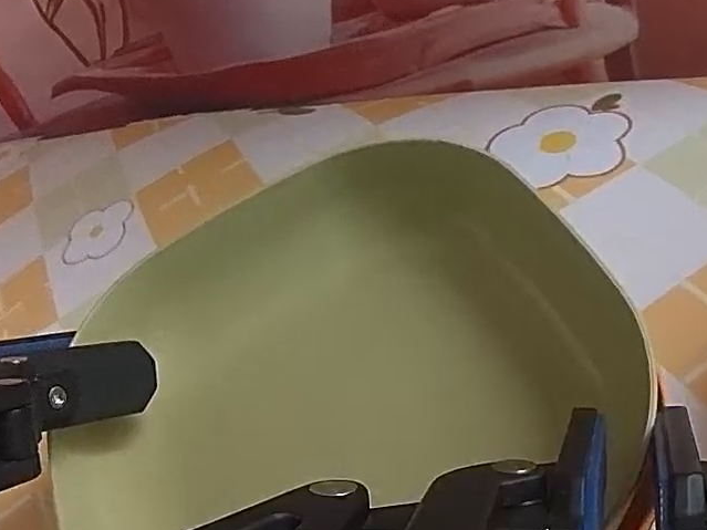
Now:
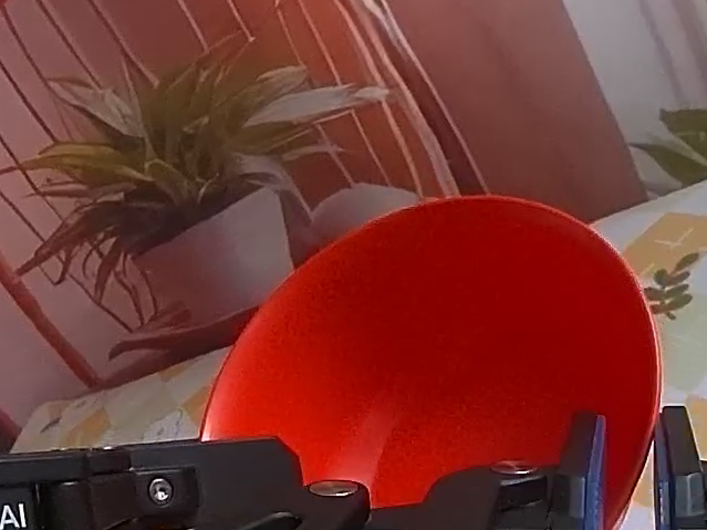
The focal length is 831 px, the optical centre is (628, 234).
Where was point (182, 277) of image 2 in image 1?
[170, 4]
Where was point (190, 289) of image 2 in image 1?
[179, 22]
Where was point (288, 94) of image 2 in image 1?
out of view
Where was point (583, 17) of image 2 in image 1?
out of view
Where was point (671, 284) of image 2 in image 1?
out of view
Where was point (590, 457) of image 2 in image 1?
on the gripper
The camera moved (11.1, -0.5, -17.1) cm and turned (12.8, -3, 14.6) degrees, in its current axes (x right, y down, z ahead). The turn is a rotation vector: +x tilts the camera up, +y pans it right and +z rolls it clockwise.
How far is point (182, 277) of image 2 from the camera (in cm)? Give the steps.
Same point in image 1: (170, 4)
Lens distortion: too large to triangulate
Estimated depth ≈ 61.2 cm
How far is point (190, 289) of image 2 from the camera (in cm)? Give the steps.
Same point in image 1: (179, 22)
Lens distortion: too large to triangulate
Estimated depth ≈ 61.9 cm
